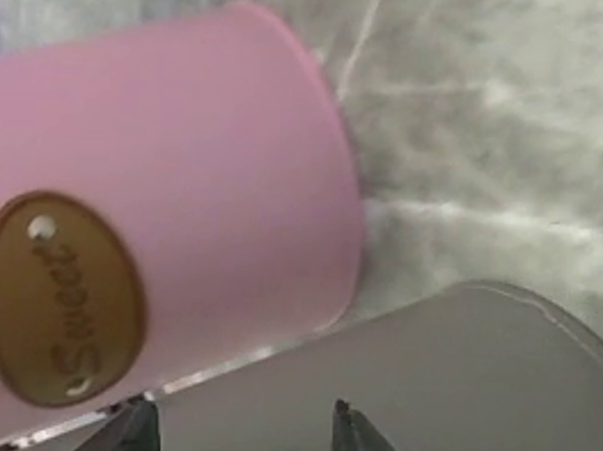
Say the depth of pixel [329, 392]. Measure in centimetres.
16.6 cm
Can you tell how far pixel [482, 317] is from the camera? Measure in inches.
7.5 in
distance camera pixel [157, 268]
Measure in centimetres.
21.9 cm
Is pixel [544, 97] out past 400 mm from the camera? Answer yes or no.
No
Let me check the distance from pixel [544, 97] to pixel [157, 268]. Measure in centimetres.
9.8 cm
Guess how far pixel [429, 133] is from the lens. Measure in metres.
0.214 m
